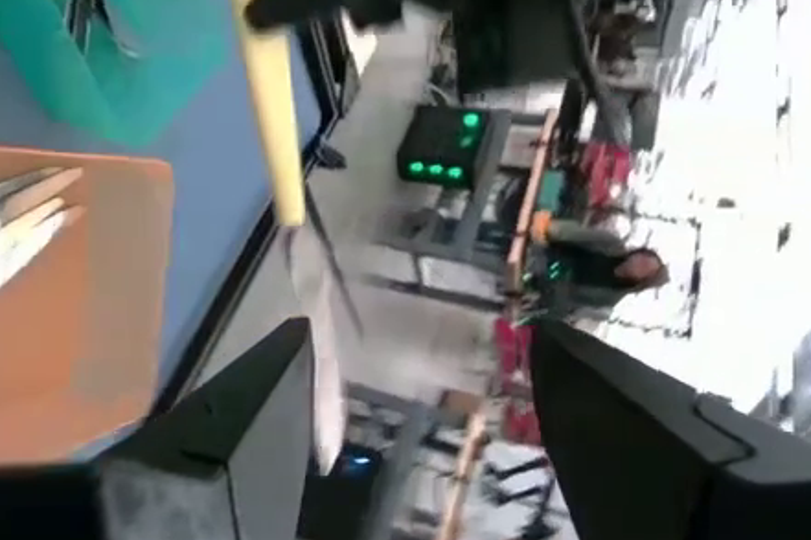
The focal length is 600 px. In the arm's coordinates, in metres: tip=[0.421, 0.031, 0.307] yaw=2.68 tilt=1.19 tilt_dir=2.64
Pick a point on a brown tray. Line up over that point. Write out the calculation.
Brown tray: pixel (35, 379)
Going straight down, the gripper lands: left of the picture
Error right in the picture ≈ 0.145 m
Error up in the picture ≈ -0.187 m
Picture right, in the arm's axes = (cos(yaw), sin(yaw)) = (cos(2.68), sin(2.68)) = (-0.895, 0.445)
Picture up, in the arm's axes = (-sin(yaw), cos(yaw)) = (-0.445, -0.895)
Move = error right · picture right + error up · picture up = 0.145 · (-0.895, 0.445) + (-0.187) · (-0.445, -0.895) = (-0.047, 0.232) m
Target = tip + move = (0.421, 0.031) + (-0.047, 0.232) = (0.374, 0.263) m
Distance to move = √((-0.047)² + 0.232²) = 0.237 m
Already lined up (within 0.02 m)? 0.237 ≥ 0.02, so no
